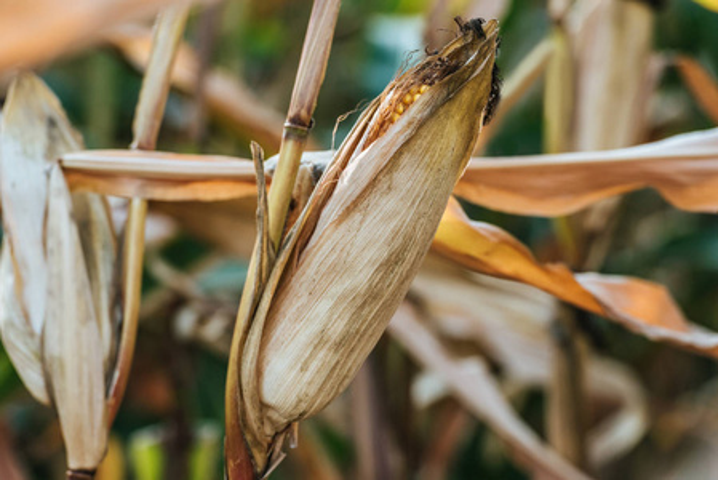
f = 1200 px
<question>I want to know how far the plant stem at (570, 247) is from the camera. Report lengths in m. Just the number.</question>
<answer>0.88</answer>
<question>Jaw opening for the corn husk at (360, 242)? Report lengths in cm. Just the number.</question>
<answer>6</answer>
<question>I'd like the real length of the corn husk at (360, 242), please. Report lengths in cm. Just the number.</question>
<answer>22</answer>
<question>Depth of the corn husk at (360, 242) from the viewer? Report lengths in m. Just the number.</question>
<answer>0.55</answer>
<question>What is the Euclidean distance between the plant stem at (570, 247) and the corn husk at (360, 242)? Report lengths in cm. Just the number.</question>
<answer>36</answer>
